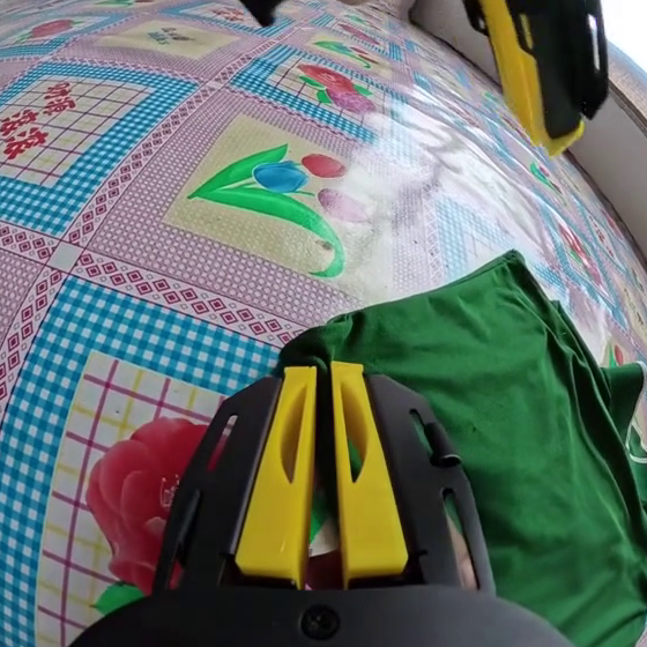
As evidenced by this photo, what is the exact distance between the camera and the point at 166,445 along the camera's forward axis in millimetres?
138

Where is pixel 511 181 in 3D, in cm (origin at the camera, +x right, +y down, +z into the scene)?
(32.7, -26.2, 50.1)

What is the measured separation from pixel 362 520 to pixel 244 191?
0.238 m

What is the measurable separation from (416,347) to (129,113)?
12.71 inches

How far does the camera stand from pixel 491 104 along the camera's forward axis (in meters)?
0.835

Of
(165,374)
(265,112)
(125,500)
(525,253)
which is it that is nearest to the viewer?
(125,500)

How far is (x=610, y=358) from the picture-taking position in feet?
1.286

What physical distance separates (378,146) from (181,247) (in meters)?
0.273

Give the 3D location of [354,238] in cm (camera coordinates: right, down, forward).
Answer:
(2.4, -6.8, 25.7)

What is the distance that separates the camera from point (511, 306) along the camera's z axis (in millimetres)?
286

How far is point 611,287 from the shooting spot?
55.2 centimetres

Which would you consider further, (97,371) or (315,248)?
(315,248)

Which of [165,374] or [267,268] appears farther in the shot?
[267,268]

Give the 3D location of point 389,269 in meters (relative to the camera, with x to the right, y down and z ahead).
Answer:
(0.052, -0.044, 0.256)

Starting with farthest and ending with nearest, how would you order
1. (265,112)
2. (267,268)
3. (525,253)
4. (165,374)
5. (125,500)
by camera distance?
(525,253)
(265,112)
(267,268)
(165,374)
(125,500)

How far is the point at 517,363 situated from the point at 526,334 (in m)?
0.045

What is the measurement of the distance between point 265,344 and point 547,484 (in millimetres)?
245

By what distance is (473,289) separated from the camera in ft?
0.892

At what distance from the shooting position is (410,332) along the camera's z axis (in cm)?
21.7

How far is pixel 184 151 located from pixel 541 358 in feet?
1.184

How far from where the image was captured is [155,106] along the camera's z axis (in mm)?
257

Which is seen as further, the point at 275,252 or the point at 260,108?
the point at 260,108

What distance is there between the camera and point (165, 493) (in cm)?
12.6
